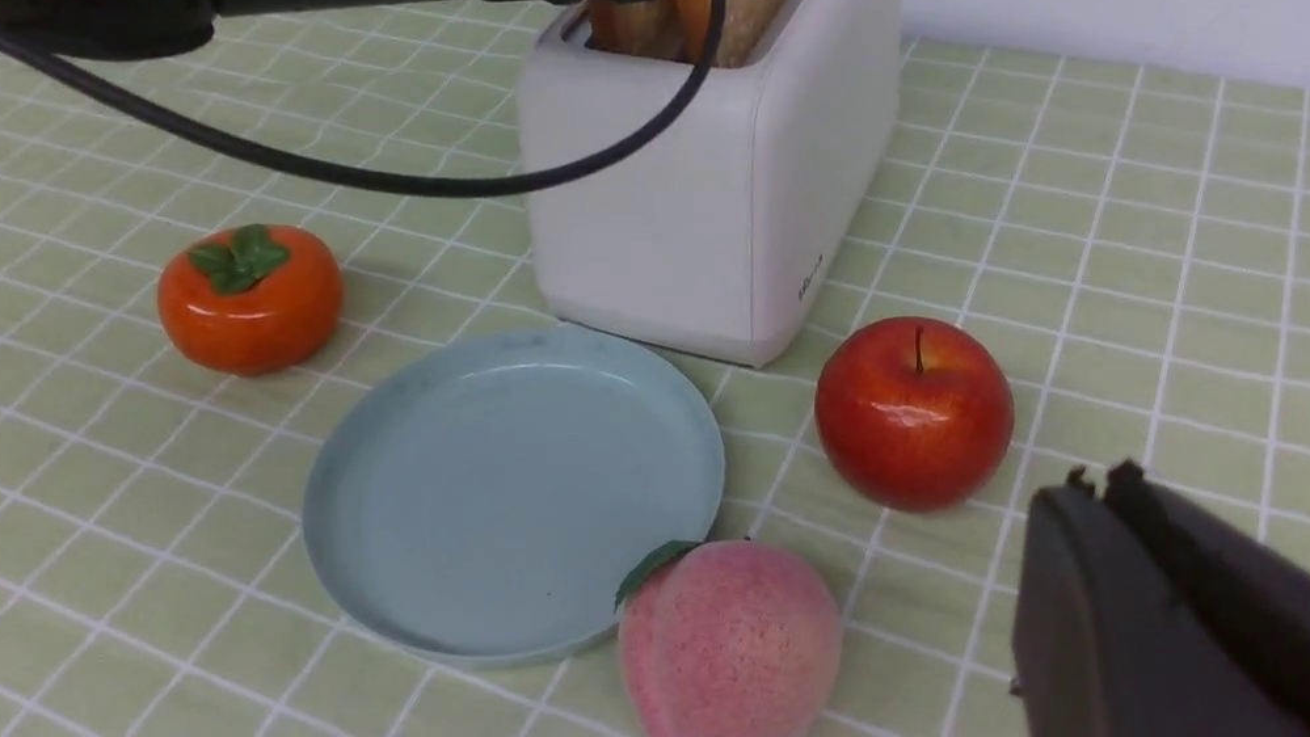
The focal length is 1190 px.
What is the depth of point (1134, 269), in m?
0.62
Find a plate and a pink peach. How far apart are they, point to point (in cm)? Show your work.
Plate: at (519, 466), depth ≈ 54.9 cm
Pink peach: at (729, 643), depth ≈ 39.6 cm
Difference in the image plane ≈ 9.2 cm
Depth difference = 54.9 - 39.6 = 15.3 cm
Total distance = sqrt(difference in the image plane^2 + depth difference^2) = sqrt(9.2^2 + 15.3^2) = 17.9 cm
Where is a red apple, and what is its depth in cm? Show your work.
Pixel: (915, 394)
Edge pixels: (843, 342), (984, 483)
Size in the image = sqrt((984 - 843)^2 + (483 - 342)^2) = 199 px
Real size ≈ 7.9 cm
Distance = focal length * real size / size in the image = 1190 * 7.9 / 199 = 47.2 cm
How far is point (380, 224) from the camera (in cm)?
71.0
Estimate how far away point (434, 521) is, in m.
0.53
